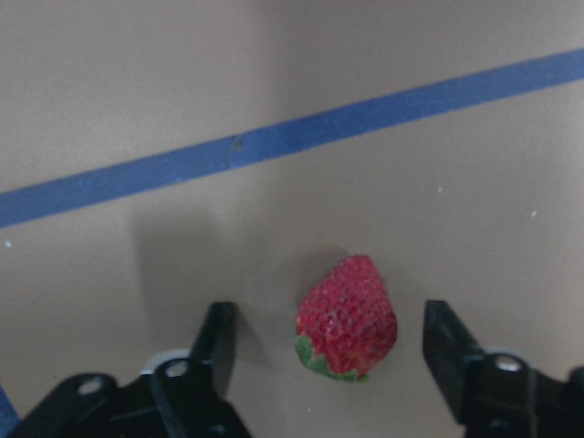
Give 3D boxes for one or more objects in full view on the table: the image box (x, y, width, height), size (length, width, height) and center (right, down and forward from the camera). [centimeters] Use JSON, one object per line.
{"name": "red strawberry", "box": [296, 256, 101, 125], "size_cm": [3.6, 2.5, 2.8], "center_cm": [1.7, 3.0, 13.9]}

